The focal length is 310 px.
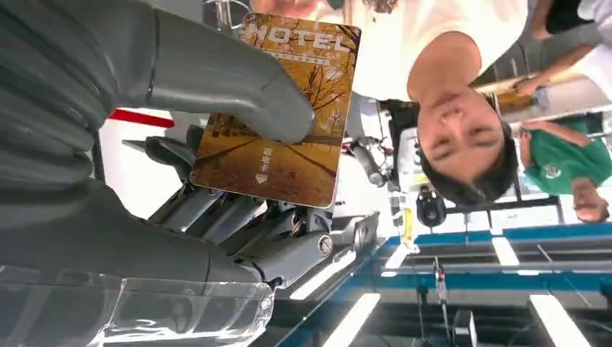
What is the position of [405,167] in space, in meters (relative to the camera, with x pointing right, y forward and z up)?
(0.598, 1.877, 0.051)

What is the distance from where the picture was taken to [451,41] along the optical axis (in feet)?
2.148

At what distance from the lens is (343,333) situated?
9.073ft

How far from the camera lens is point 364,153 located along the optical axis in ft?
6.245

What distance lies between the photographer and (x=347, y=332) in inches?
109.58

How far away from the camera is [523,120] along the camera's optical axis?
2250 mm

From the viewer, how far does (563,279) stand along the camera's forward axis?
2.976 metres

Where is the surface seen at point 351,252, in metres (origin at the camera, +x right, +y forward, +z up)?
(0.658, 4.543, -1.116)

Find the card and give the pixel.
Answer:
(299, 165)

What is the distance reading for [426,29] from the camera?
0.665 meters

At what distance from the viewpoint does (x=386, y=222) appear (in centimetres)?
558.9
